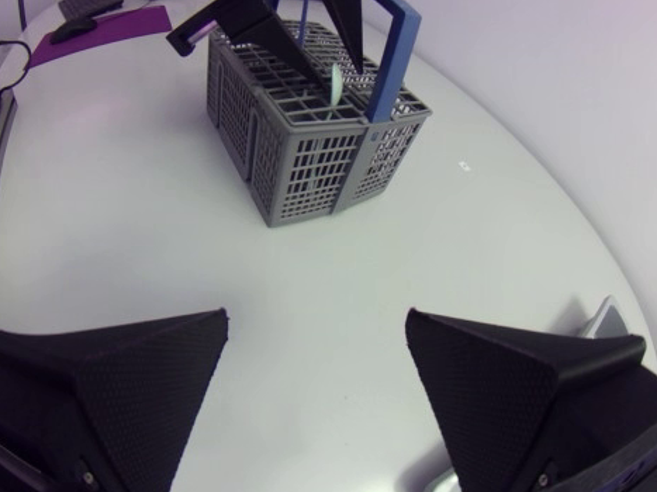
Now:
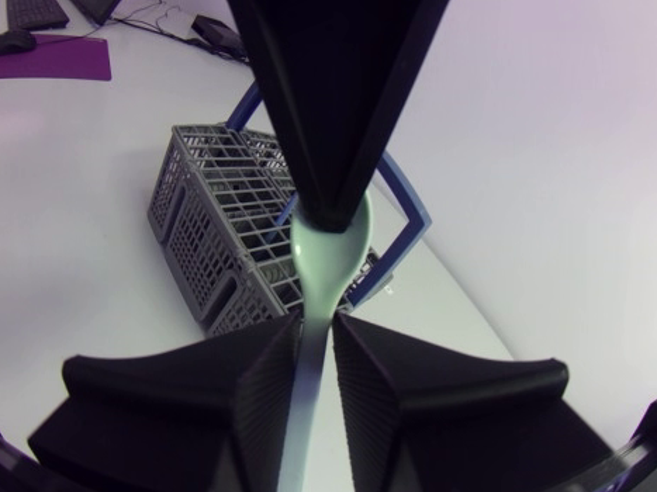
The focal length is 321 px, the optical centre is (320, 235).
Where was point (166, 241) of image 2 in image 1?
[218, 120]
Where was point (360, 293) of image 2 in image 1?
[372, 103]
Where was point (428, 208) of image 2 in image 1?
[508, 96]
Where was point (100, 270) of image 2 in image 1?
[159, 152]
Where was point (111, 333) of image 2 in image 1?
[162, 196]
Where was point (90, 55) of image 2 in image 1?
[149, 18]
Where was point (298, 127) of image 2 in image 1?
moved
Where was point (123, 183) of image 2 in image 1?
[184, 93]
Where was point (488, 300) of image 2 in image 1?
[585, 192]
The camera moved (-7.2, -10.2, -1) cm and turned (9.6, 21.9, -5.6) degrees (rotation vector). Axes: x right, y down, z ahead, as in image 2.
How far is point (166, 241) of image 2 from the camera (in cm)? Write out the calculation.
In image 1: (218, 120)
Lens distortion: too large to triangulate
Depth ≈ 30.8 cm
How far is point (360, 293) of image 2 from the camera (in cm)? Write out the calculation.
In image 1: (372, 103)
Lens distortion: too large to triangulate
Depth ≈ 23.9 cm
